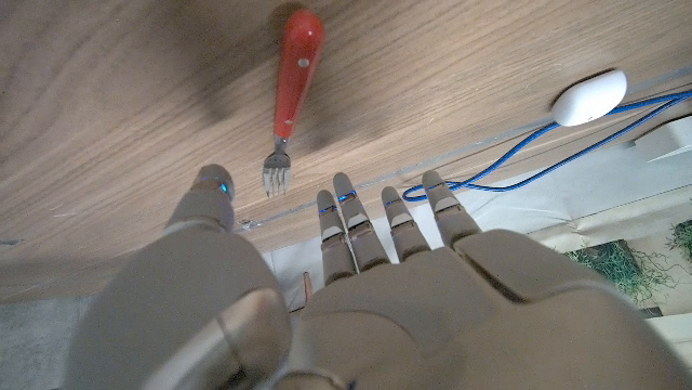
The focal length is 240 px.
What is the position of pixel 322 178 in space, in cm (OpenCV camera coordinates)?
(-2.4, -2.7, 28.7)

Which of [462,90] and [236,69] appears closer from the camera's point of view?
[236,69]

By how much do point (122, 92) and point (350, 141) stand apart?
15.8 cm

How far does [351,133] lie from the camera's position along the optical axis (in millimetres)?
214

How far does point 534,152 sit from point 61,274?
2.716 ft

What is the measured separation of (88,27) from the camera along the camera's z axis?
101 mm

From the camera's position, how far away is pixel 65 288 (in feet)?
1.709

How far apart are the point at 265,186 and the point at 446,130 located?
19.8cm

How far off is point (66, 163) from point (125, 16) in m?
0.133

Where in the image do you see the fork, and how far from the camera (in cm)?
(294,75), 12.4 cm

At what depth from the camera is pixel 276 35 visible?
11.9 centimetres

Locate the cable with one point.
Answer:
(508, 152)

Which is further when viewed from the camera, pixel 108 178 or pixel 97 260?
pixel 97 260

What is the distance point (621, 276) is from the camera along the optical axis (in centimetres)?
45.0

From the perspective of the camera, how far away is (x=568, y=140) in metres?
0.372

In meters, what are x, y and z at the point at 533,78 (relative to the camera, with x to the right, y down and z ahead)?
(0.159, -0.095, 0.200)

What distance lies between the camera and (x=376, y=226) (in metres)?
0.613

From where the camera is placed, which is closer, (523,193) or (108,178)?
(108,178)

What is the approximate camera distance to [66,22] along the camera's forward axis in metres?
0.098
